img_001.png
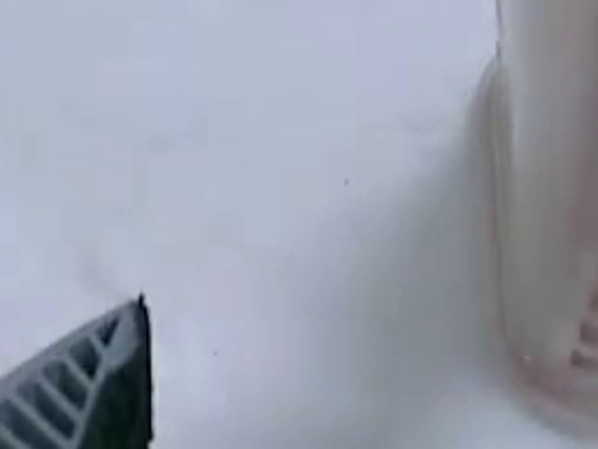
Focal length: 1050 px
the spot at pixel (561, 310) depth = 14.2 centimetres
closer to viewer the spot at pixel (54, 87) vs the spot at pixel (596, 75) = the spot at pixel (596, 75)
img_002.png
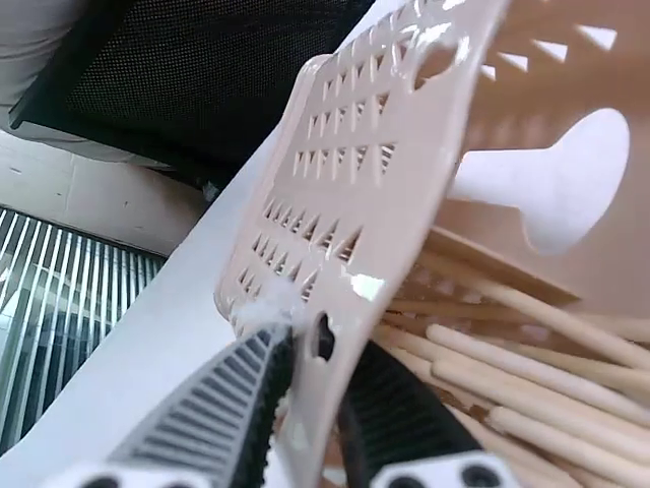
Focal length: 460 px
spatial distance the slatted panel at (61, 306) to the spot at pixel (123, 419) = 60.1 centimetres
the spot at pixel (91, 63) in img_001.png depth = 21.0 centimetres
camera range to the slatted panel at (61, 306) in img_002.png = 88.2 centimetres
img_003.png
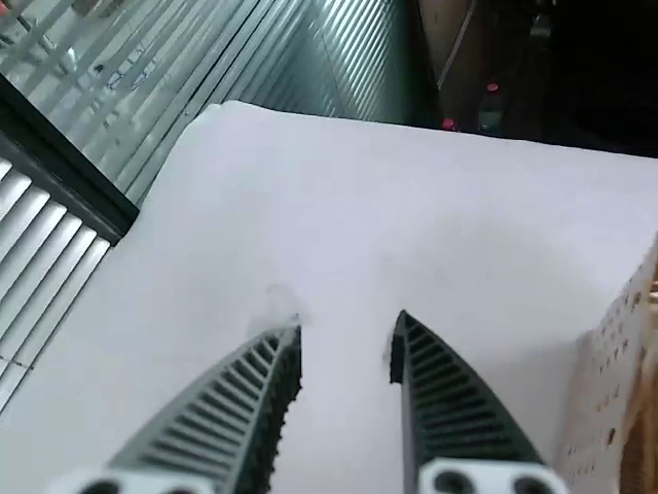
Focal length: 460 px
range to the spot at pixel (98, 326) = 47.2 centimetres
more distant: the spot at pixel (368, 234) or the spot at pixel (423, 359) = the spot at pixel (368, 234)
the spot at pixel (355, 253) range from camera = 42.4 centimetres
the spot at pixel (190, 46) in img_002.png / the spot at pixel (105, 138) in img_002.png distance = 16.1 centimetres
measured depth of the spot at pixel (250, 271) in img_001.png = 18.9 centimetres
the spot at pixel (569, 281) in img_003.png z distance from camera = 36.0 centimetres
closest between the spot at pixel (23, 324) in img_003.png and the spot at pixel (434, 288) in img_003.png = the spot at pixel (434, 288) in img_003.png
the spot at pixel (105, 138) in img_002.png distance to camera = 58.5 centimetres
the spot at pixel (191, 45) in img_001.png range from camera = 20.7 centimetres
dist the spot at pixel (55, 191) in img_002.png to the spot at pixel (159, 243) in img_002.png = 24.2 centimetres
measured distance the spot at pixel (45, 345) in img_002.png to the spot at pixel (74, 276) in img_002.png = 18.7 centimetres
